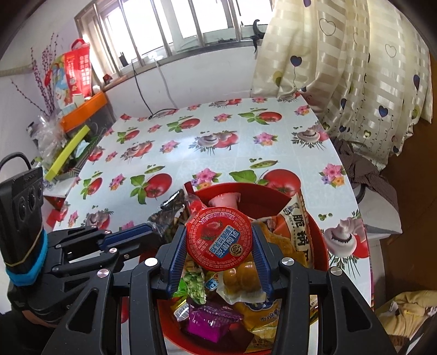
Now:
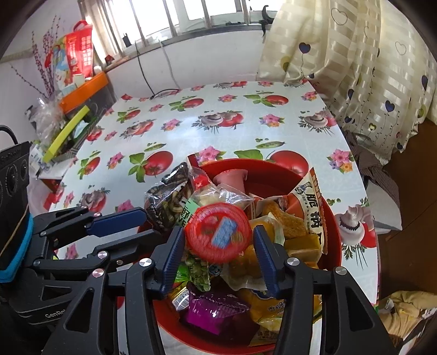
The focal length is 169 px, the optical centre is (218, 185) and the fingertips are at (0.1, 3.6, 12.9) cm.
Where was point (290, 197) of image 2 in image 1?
[279, 218]
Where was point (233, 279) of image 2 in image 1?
[228, 294]
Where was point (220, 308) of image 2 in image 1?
[217, 319]
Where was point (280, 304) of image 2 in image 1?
[271, 315]
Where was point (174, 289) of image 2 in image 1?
[175, 302]
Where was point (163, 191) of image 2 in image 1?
[164, 217]
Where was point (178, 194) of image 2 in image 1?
[176, 219]
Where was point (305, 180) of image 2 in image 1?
[293, 201]
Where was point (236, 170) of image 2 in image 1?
[229, 193]
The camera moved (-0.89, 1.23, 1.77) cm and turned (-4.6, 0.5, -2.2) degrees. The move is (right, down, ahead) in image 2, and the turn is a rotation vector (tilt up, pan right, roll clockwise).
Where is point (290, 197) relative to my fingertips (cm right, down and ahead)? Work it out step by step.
Match in image 1: (279, 218)
Lens distortion: too large to triangulate
Depth: about 15.6 cm
Right of the camera: about 7.2 cm
Down from the camera: about 1.2 cm
From the fingertips = (right, down, depth) - fingertips = (7.2, 1.2, 15.6) - (0.1, 3.6, 12.9) = (7.1, -2.4, 2.7) cm
Would the fingertips close on that exact spot? no
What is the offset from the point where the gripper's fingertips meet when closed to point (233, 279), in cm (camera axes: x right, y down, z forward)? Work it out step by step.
Match in image 1: (228, 294)
Lens distortion: noticeable, but triangulation still works here
With the camera's turn undone = (228, 294) rotated by (4.6, -0.5, 2.2) degrees = (222, 276)
Disparity in x = 222 - 233 = -11 px
Pixels from centre = 222 - 218 = 4 px
Depth = (focal length * move right - pixels from centre * move ahead) / disparity = (169 * (-0.89) - 4 * 1.77) / (-11) = (-150.41 - 7.08) / (-11) = -157.49 / (-11) = 14.3 cm
Right of the camera: about 1.5 cm
Down from the camera: about 8.9 cm
From the fingertips = (right, down, depth) - fingertips = (1.5, 8.9, 14.3) - (0.1, 3.6, 12.9) = (1.4, 5.3, 1.4) cm
Would the fingertips close on that exact spot? no
